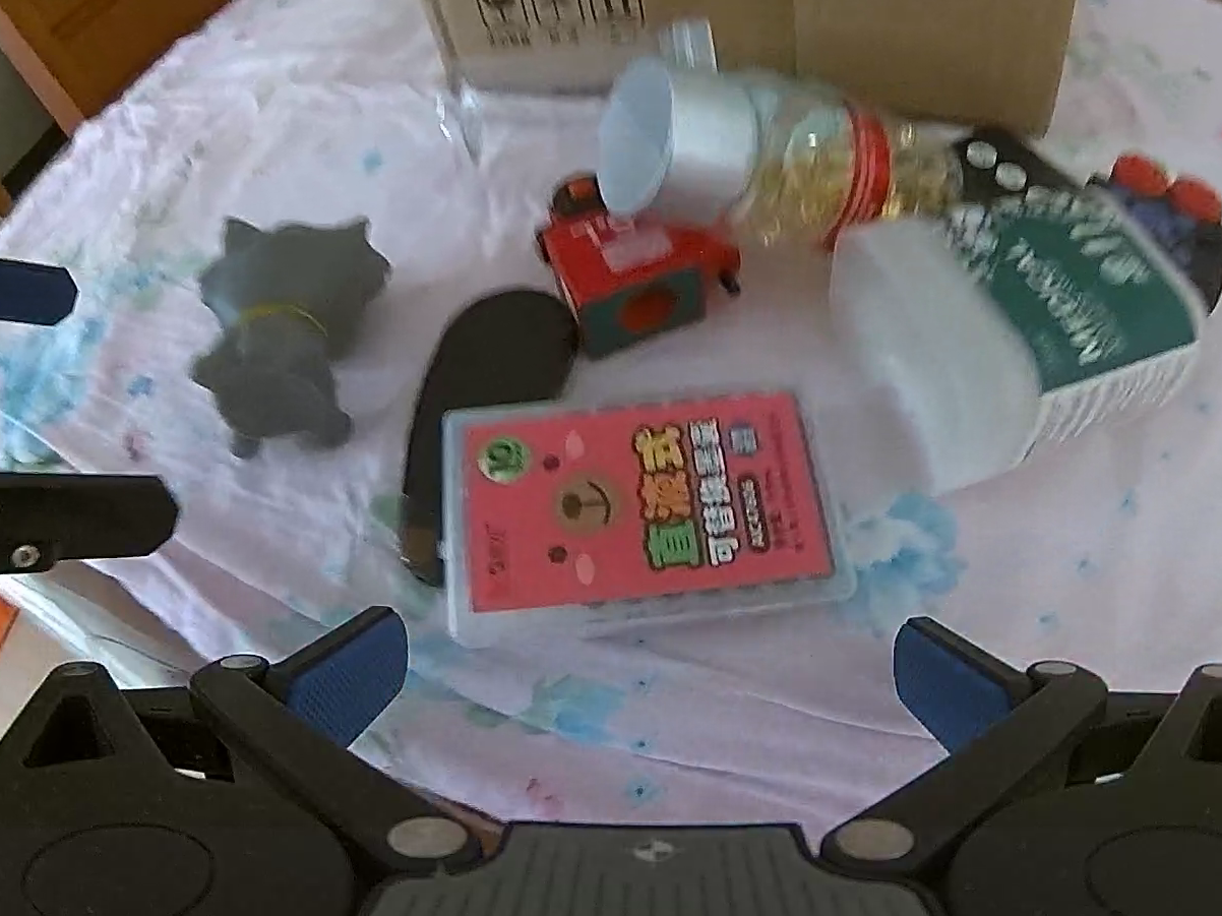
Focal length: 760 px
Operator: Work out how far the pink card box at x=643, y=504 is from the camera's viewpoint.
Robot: approximately 0.164 meters
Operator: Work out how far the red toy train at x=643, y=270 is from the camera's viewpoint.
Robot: approximately 0.189 meters
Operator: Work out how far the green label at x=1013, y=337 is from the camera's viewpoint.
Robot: approximately 0.146 meters
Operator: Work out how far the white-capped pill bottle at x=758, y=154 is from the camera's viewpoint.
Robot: approximately 0.158 meters
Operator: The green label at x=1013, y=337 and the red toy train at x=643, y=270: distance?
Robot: approximately 0.092 meters
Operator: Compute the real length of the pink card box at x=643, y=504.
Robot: approximately 0.083 meters
